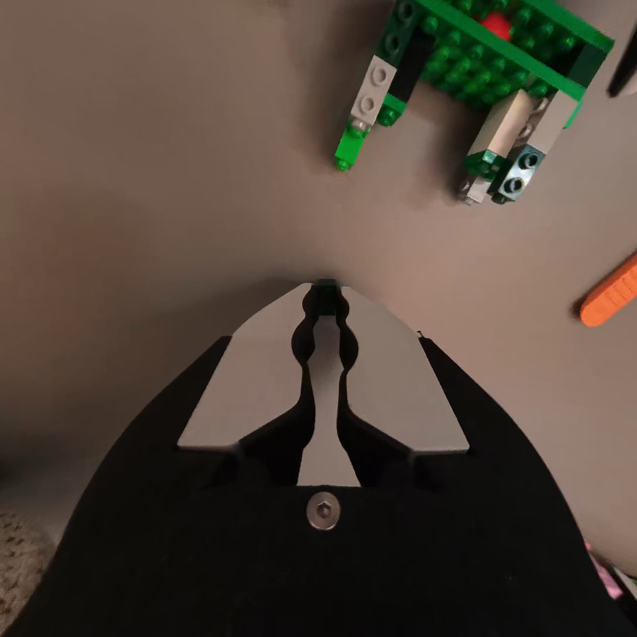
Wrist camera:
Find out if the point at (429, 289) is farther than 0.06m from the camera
yes
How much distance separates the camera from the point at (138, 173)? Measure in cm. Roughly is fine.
about 13cm
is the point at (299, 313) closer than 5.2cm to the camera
no
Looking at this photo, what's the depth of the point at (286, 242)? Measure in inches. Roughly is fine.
about 5in
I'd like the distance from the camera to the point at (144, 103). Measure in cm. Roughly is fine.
about 12cm
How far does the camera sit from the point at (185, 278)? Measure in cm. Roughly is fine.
about 15cm
